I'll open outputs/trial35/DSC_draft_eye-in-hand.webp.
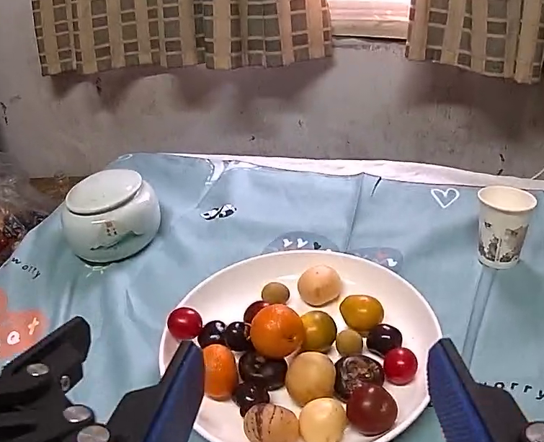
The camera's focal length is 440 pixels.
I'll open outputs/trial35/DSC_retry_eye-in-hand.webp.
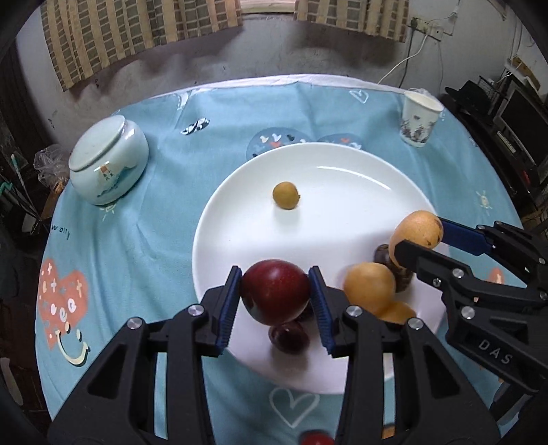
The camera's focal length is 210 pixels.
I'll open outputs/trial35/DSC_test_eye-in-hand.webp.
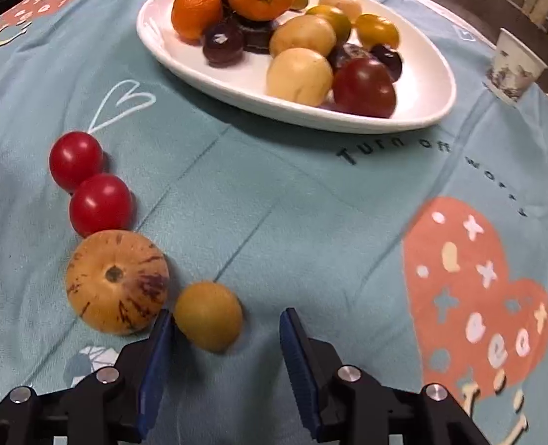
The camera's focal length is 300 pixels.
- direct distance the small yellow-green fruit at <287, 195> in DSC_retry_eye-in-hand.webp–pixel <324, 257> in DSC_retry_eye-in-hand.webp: 7 centimetres
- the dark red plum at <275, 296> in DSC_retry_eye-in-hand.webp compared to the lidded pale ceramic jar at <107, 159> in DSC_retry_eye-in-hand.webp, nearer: The dark red plum
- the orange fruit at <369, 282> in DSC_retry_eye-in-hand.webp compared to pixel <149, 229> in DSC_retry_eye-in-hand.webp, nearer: The orange fruit at <369, 282> in DSC_retry_eye-in-hand.webp
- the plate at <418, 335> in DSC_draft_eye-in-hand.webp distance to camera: 39 centimetres
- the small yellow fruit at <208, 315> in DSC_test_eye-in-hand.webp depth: 10 centimetres
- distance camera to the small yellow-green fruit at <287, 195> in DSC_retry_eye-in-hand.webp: 21 centimetres
